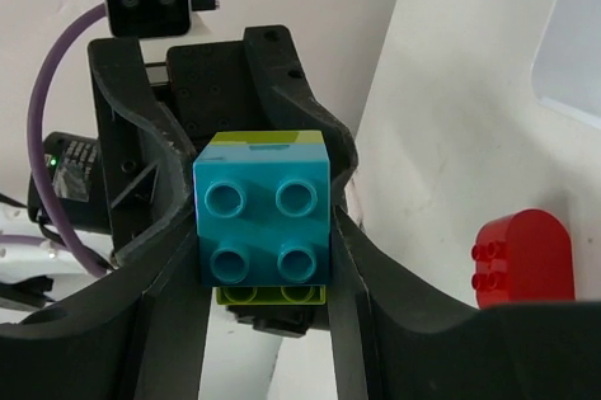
the teal lego near x=262, y=182_width ... 3.2 cm
